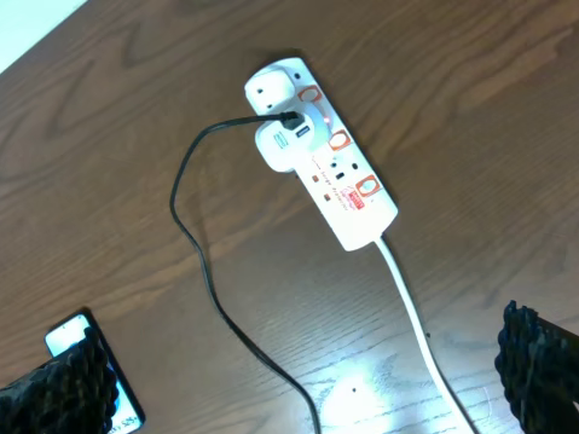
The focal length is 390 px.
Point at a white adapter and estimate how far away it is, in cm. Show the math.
Location: (307, 145)
Edges: (259, 72), (370, 242)
Span in pixels = sqrt((370 - 259)^2 + (242 - 72)^2) = 203 px
True span: about 20.2 cm
Distance = focal length * true span / span in pixels = 390 * 20.2 / 203 = 38.8 cm
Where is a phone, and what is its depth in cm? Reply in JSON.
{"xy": [65, 334], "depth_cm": 48.4}
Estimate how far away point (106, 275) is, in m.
0.48
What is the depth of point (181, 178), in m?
0.45
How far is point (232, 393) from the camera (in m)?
0.45
